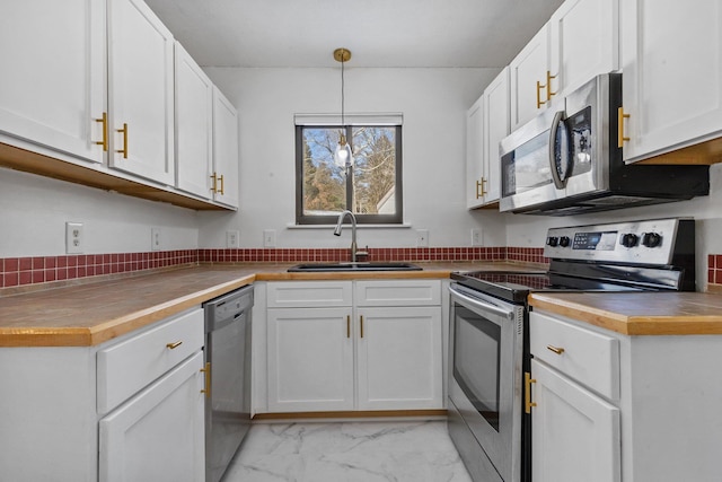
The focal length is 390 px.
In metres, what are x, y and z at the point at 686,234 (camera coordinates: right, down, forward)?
(1.05, -0.02, 1.28)

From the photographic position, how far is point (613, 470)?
895mm

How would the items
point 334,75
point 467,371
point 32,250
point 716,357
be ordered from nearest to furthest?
point 716,357 < point 32,250 < point 467,371 < point 334,75

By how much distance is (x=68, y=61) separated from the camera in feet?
3.62

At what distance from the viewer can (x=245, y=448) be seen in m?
1.88

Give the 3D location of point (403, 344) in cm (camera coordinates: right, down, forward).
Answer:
(23, 55, 211)

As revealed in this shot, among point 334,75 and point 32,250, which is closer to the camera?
point 32,250

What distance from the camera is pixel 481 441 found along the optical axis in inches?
59.6

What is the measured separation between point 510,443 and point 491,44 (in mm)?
2230

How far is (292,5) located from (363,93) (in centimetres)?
85

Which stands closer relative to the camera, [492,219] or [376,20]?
[376,20]

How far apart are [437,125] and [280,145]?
3.63 feet

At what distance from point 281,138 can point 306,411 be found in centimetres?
176

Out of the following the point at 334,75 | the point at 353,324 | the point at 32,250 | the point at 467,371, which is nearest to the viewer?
the point at 32,250

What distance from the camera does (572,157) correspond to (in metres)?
1.42

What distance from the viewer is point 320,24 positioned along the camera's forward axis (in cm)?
218

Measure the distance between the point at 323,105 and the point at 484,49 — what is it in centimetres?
111

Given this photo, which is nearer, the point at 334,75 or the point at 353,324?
the point at 353,324

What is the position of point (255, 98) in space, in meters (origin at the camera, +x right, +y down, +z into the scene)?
(-0.73, -0.99, 2.74)

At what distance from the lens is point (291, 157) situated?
275cm

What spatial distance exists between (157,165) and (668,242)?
186 cm

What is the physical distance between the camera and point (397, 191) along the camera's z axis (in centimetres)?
283

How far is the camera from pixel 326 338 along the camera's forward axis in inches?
82.3
